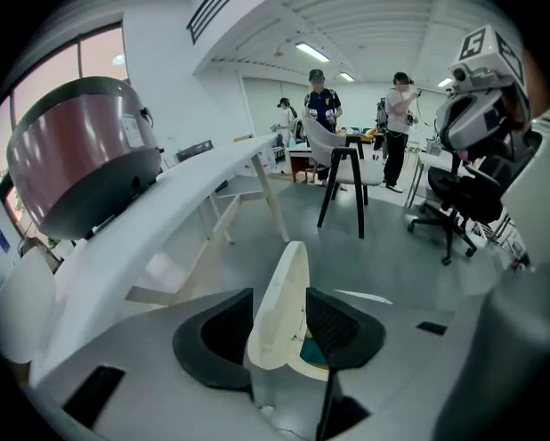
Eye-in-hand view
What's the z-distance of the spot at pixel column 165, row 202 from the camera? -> The spot at pixel column 165, row 202 sits about 118 mm away.
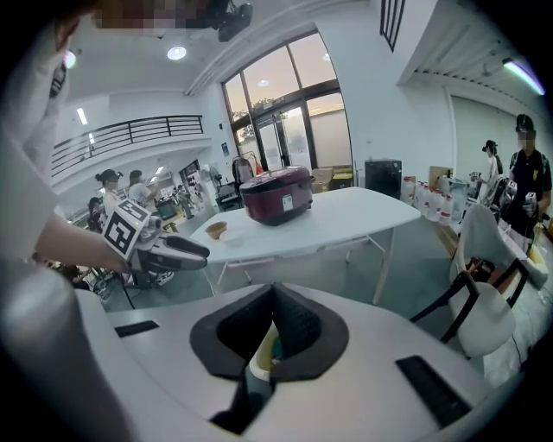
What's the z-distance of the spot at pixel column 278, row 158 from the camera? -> The spot at pixel column 278, row 158 sits about 3520 mm away.
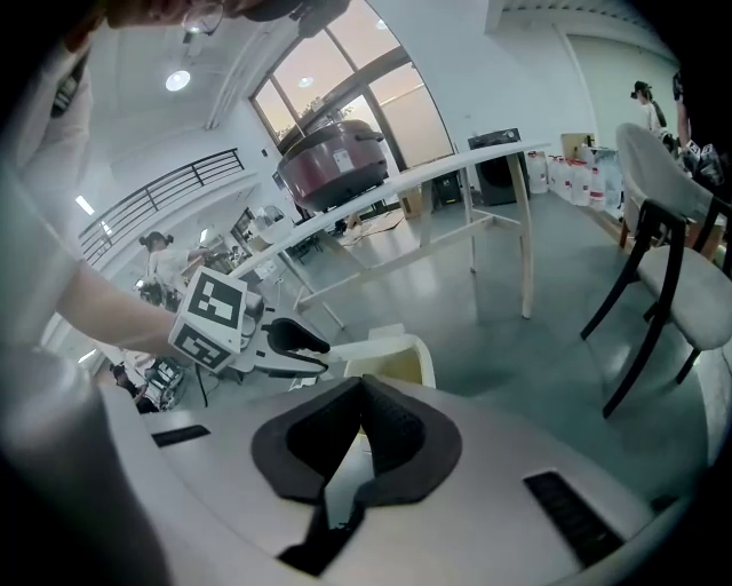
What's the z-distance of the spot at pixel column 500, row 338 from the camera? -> The spot at pixel column 500, row 338 sits about 657 mm away.
